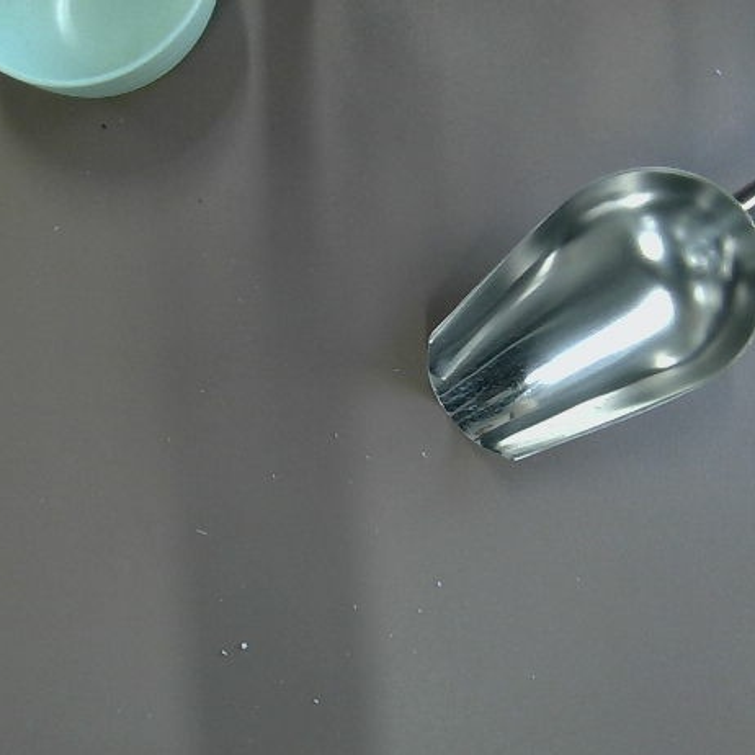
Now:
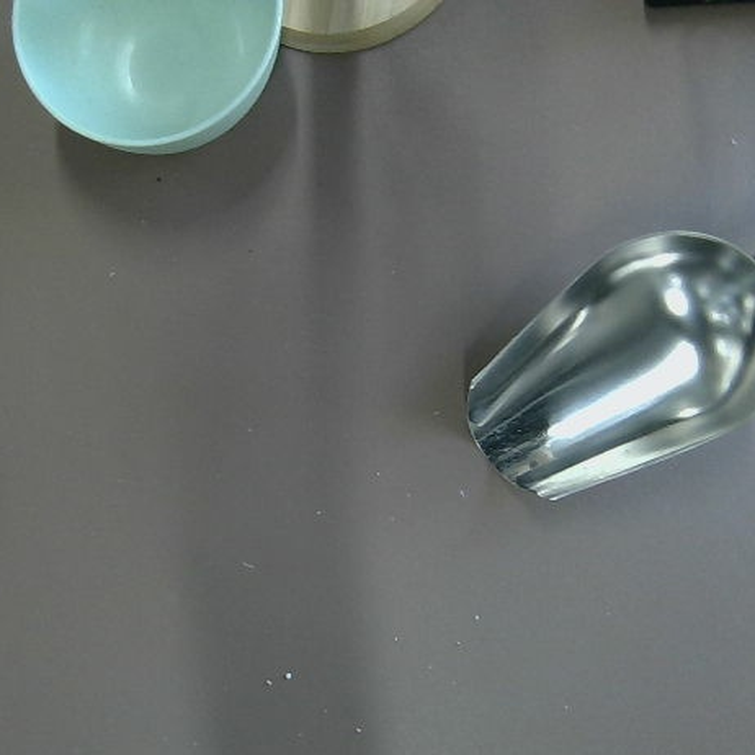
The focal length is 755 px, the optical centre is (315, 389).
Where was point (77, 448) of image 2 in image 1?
[23, 411]
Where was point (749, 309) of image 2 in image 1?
[728, 253]
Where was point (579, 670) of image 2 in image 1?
[547, 639]
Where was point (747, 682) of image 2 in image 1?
[726, 651]
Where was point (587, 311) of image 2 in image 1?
[556, 254]
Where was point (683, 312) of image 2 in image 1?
[659, 257]
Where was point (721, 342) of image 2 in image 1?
[699, 288]
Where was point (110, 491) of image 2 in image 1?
[58, 455]
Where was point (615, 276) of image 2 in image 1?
[586, 217]
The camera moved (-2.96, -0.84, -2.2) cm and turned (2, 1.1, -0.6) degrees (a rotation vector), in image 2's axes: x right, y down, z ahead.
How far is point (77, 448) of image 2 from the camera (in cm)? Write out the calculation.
Match in image 1: (23, 411)
Lens distortion: small
With the camera's turn undone = (23, 411) rotated by (-2, -1.1, 0.6) degrees = (5, 435)
Shift in x = 5 - 77 = -72 px
Pixels from centre = 5 - 315 = -310 px
Depth = (focal length * move right - pixels from centre * move ahead) / shift = (755 * (-2.96) - (-310) * (-2.2)) / (-72) = (-2234.8 - 682) / (-72) = -2916.8 / (-72) = 40.5 cm
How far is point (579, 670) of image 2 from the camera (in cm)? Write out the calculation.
Match in image 1: (547, 639)
Lens distortion: small
With the camera's turn undone = (547, 639) rotated by (-2, -1.1, 0.6) degrees = (531, 669)
Shift in x = 531 - 579 = -48 px
Pixels from centre = 531 - 315 = 216 px
Depth = (focal length * move right - pixels from centre * move ahead) / shift = (755 * (-2.96) - 216 * (-2.2)) / (-48) = (-2234.8 - (-475.2)) / (-48) = -1759.6 / (-48) = 36.7 cm
